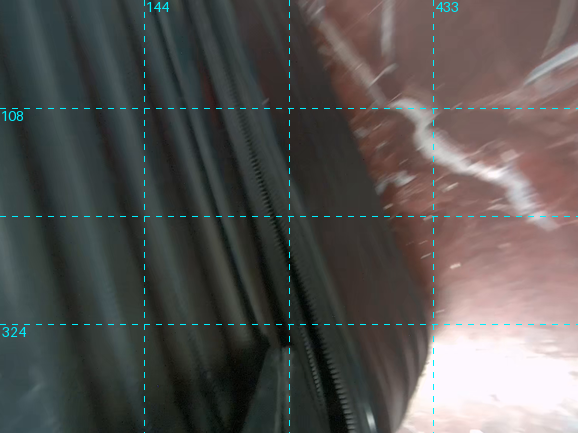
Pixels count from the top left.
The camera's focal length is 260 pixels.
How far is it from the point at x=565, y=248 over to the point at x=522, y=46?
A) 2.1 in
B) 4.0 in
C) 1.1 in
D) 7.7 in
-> B)
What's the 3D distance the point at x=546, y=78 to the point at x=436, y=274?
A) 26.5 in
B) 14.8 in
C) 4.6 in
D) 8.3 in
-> C)
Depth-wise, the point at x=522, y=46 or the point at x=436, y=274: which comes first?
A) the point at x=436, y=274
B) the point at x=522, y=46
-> B)
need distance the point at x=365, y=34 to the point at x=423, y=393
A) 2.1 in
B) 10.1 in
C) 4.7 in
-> B)
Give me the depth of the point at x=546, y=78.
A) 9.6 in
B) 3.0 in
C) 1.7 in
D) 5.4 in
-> D)
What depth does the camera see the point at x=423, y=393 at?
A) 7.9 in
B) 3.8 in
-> A)
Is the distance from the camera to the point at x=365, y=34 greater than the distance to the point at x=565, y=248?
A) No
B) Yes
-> B)
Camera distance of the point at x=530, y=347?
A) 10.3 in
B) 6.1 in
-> B)
